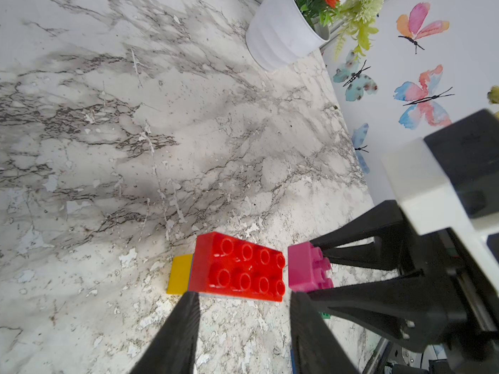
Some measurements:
(1) In the real world, how wide is the pink brick at x=309, y=266 (mm)? A rough figure will do. Write numbers in words.
Solution: Thirty millimetres.
(2) Tell me how far into the scene the pink brick at x=309, y=266 sits, measured from the camera. Give it in mm. A rough figure will do. Write numbers in words.
Solution: One hundred sixty-one millimetres.
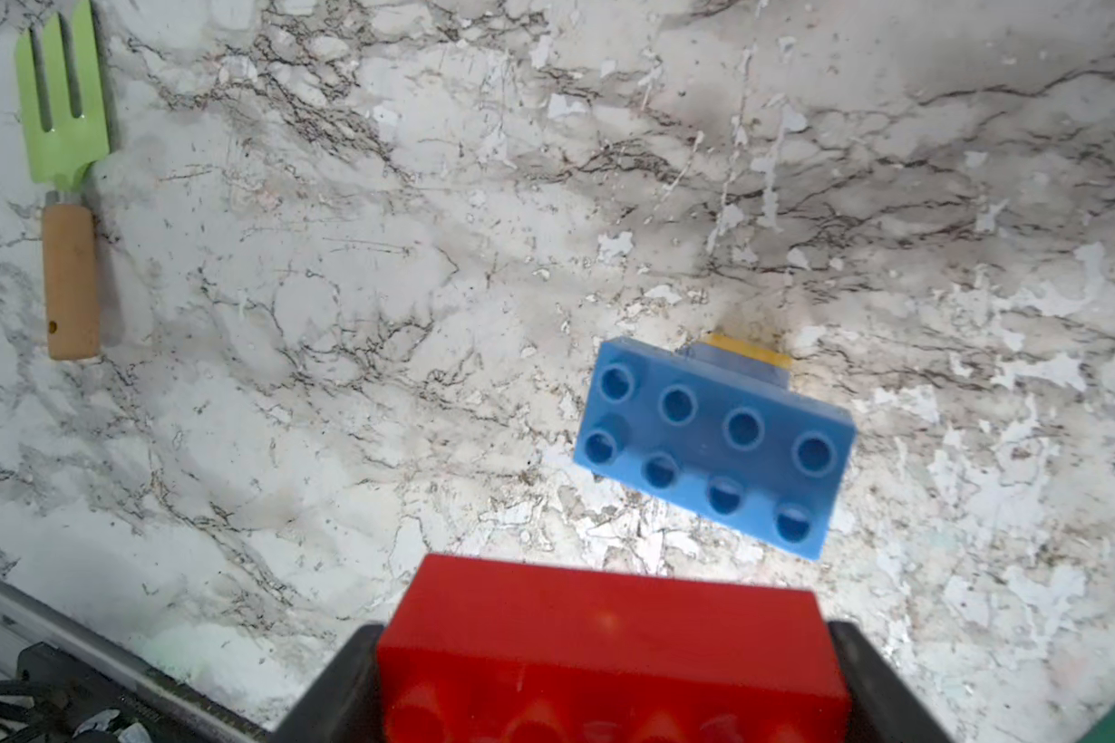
(3) In the real world, how wide is the blue brick at x=695, y=431 (mm)? A rough figure will do. Write numbers in words.
Solution: Thirty-four millimetres.
(4) Tell me how far into the scene the green pronged utensil at x=67, y=141 sits, measured from the camera. Give it in mm. A rough figure will do. Write numbers in words.
Solution: Three hundred fifty-one millimetres.
